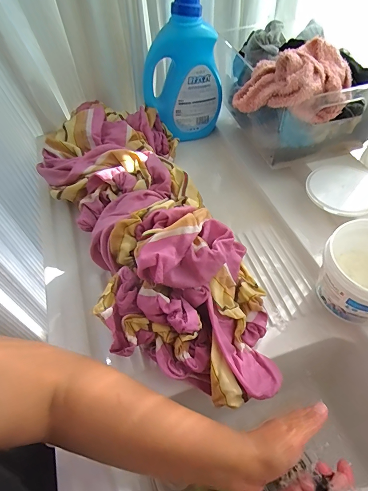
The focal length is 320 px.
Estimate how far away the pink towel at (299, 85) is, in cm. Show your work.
Opposite edges: (240, 88), (349, 87)
Physical size ≈ 17.8 cm
Size in pixels = √((349 − 240)² + (88 − 87)²) = 109 px
Distance = focal length × physical size ÷ size in pixels = 320 × 17.8 ÷ 109 = 52.3 cm
